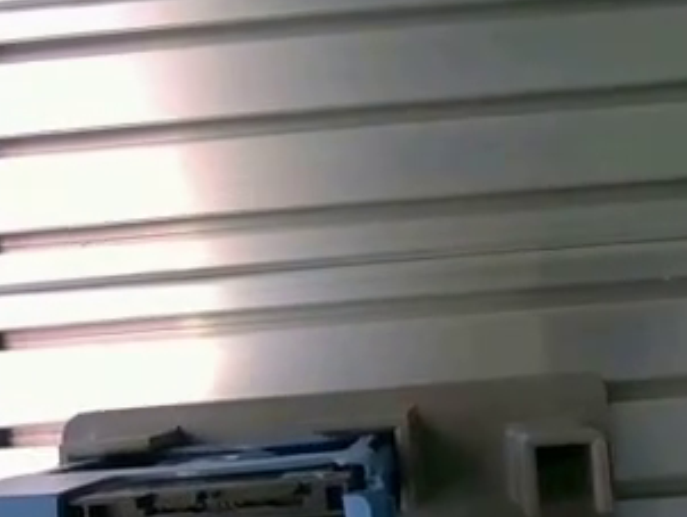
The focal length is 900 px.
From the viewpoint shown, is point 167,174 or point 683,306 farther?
point 167,174

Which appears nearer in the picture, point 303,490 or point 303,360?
point 303,490

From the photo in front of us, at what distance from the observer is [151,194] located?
14.85 inches

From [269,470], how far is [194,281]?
15.3cm

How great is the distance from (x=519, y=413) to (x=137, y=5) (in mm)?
229

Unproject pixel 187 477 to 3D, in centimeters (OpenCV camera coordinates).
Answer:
(-4.0, 5.6, 23.0)

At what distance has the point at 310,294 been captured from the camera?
14.46 inches

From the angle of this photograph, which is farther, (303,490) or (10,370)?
(10,370)

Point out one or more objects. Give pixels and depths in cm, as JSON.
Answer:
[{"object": "slatted metal table", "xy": [349, 115], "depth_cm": 37.3}]

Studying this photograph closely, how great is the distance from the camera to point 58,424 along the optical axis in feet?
1.22

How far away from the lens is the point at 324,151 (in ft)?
1.22

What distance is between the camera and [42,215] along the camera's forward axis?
380mm

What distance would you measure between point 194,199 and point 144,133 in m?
0.04

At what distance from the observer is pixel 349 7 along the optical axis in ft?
1.24

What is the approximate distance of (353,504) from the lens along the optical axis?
0.644 feet

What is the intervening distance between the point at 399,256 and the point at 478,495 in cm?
10.1

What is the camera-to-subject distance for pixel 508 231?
363 mm

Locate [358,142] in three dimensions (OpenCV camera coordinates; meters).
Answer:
(0.006, -0.047, 0.372)
